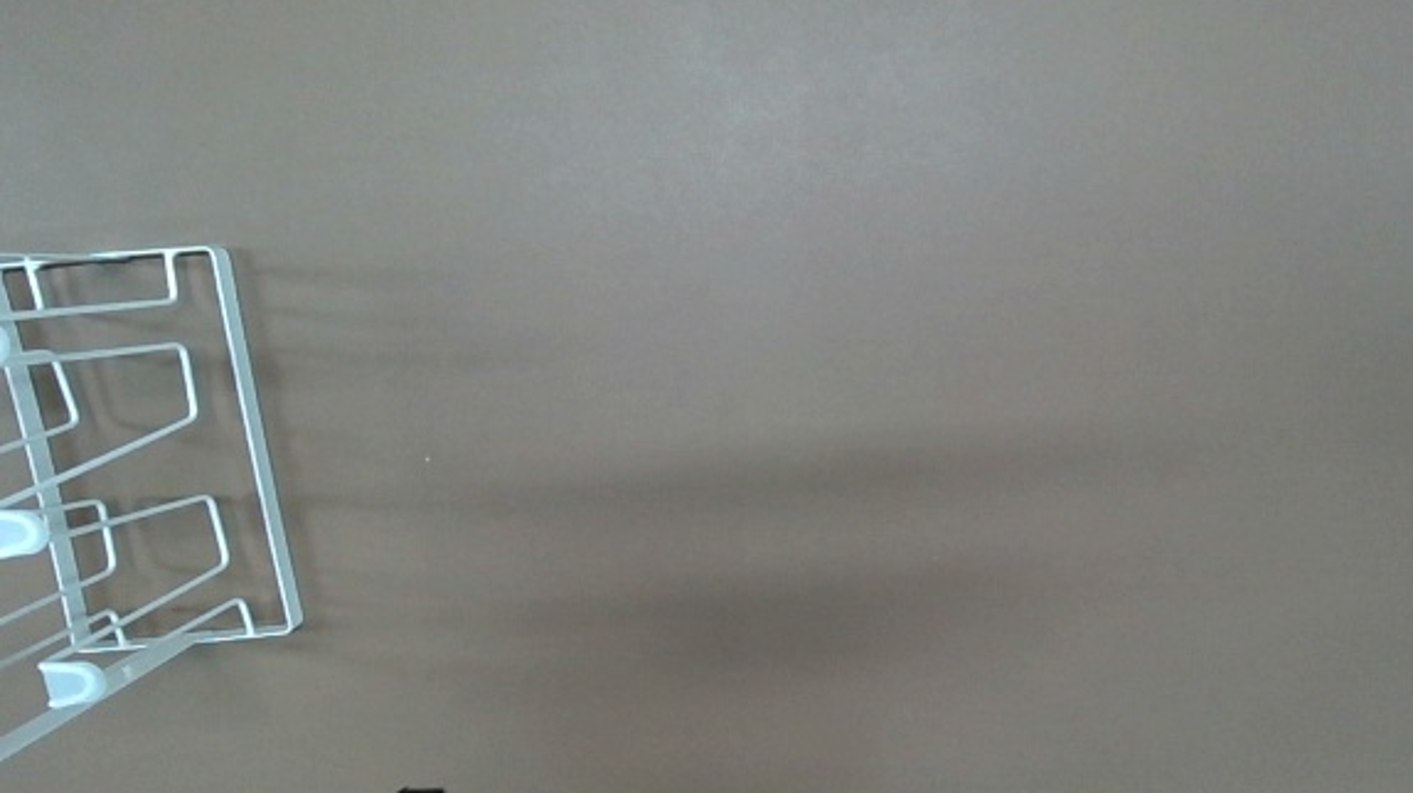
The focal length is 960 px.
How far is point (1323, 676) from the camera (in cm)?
57.9
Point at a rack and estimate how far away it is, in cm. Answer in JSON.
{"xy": [146, 464], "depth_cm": 55.2}
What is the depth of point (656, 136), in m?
0.516
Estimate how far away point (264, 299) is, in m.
0.534
